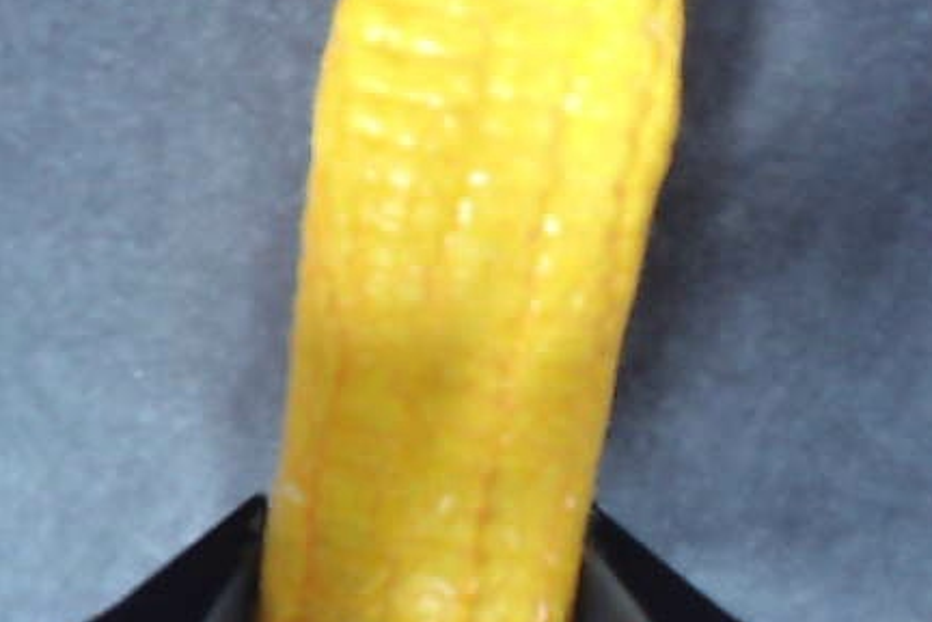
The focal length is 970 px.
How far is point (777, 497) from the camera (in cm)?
13.3
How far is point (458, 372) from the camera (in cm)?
9.9
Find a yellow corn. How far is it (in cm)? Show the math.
Location: (499, 106)
Edges: (296, 310), (617, 348)
Apparent size = sqrt((617 - 296)**2 + (348 - 310)**2) = 323 px
True size ~ 3.4 cm
Depth = focal length * true size / apparent size = 970 * 3.4 / 323 = 10.2 cm
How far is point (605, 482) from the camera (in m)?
0.14
